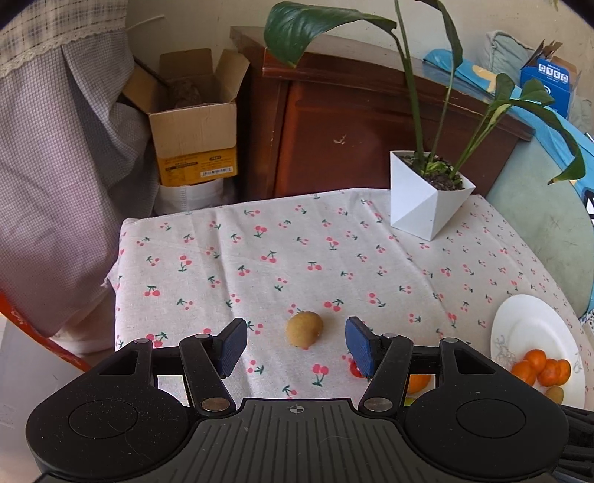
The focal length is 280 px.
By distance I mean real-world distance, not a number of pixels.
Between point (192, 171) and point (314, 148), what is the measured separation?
221 mm

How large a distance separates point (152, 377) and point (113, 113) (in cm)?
33.1

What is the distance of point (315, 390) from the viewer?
18.7 centimetres

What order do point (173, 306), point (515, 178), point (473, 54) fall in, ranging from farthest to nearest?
point (473, 54), point (515, 178), point (173, 306)

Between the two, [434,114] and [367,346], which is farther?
[434,114]

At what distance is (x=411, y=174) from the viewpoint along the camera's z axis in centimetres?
27.6

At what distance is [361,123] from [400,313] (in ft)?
0.67

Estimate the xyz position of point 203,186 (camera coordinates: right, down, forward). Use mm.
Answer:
(-155, -115, 424)

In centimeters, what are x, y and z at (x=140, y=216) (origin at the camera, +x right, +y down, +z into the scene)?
(-25.1, -6.4, 38.7)

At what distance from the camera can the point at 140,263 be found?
0.23 meters

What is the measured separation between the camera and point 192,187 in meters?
0.41

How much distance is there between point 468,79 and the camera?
436 mm

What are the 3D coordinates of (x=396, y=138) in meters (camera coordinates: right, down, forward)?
(0.120, -0.145, 0.304)

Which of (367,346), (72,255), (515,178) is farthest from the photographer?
(515,178)

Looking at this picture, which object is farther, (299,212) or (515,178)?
(515,178)

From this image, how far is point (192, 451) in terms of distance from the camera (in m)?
0.04

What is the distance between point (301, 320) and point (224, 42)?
60.1cm

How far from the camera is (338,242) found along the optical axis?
0.30 metres

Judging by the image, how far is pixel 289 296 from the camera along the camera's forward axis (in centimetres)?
24.0

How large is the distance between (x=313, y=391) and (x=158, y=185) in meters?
0.38

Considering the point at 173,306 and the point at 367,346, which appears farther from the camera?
the point at 173,306

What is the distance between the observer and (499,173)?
0.43 meters

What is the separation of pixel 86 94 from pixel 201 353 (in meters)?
0.31
